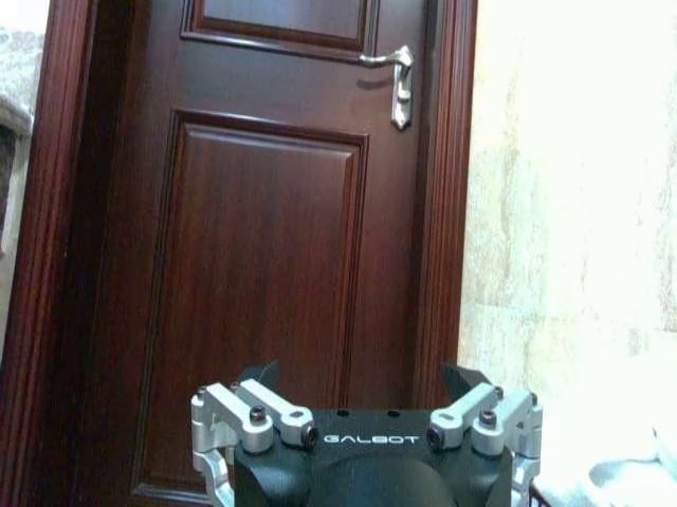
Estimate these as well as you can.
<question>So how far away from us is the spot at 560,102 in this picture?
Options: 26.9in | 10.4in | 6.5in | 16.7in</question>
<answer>26.9in</answer>
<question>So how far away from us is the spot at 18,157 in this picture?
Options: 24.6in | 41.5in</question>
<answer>24.6in</answer>
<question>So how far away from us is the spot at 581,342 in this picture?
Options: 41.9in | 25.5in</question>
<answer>25.5in</answer>
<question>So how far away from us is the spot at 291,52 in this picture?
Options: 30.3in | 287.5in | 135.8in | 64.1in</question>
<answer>30.3in</answer>
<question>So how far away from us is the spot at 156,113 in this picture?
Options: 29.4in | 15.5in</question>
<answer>29.4in</answer>
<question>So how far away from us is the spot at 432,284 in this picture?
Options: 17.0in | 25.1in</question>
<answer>25.1in</answer>
